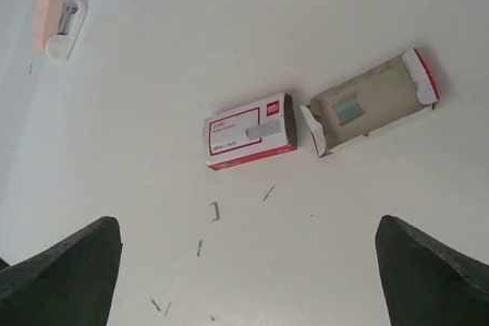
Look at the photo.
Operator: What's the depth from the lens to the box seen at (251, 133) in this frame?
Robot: 31.5 centimeters.
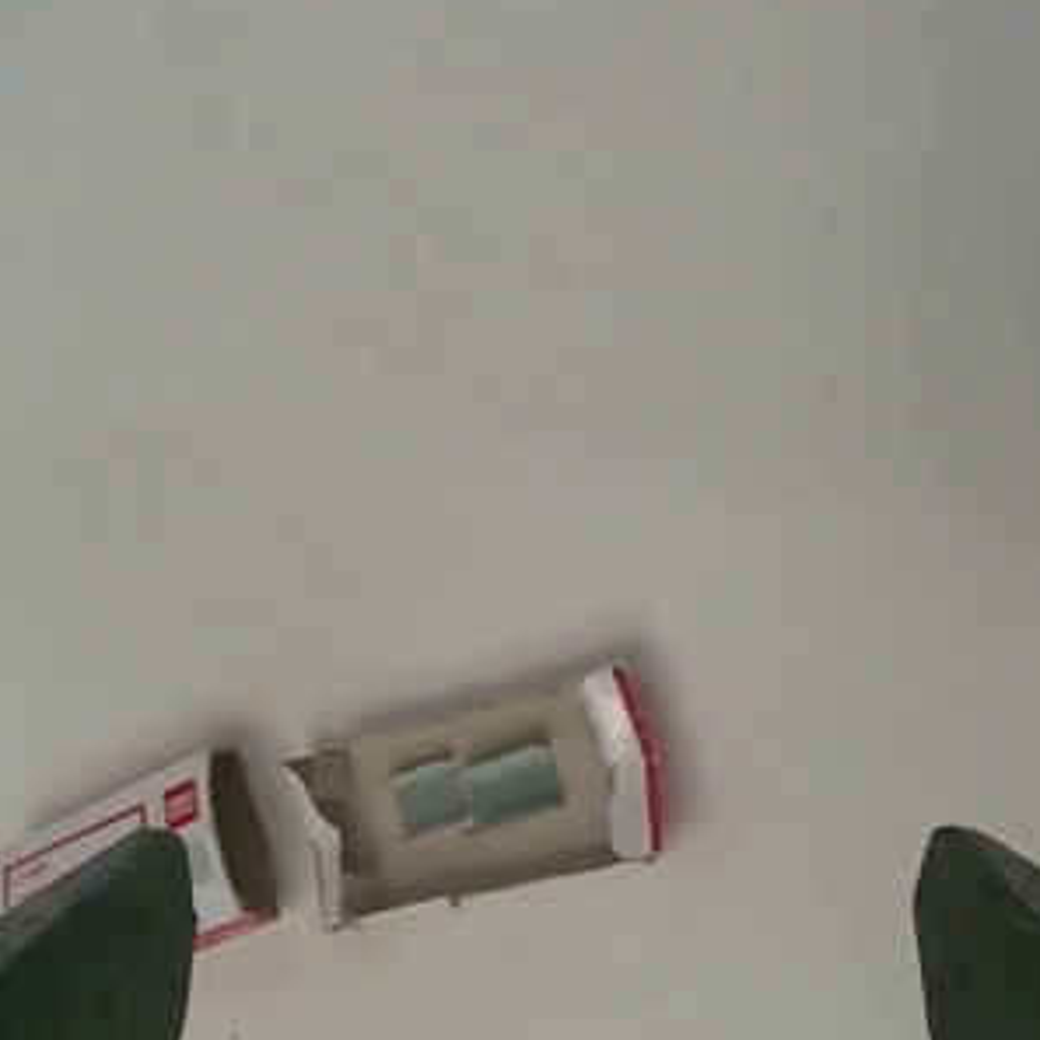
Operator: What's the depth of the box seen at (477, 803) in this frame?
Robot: 30.3 centimeters.
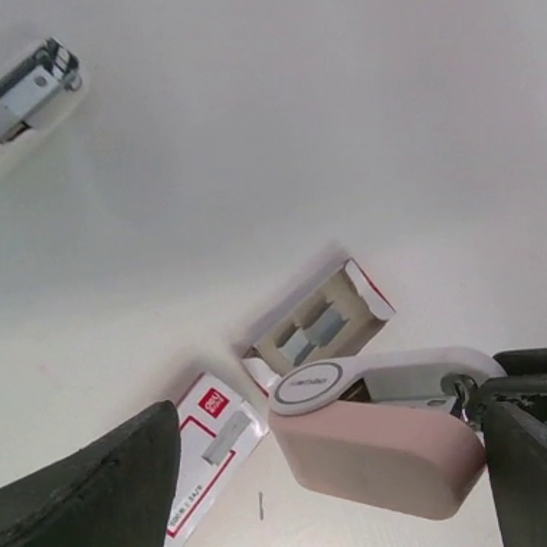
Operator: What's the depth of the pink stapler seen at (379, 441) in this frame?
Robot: 14.6 centimeters.
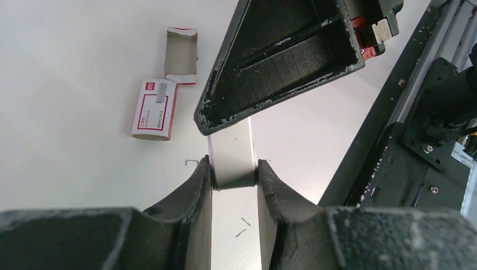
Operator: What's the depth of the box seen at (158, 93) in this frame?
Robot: 26.6 centimeters.
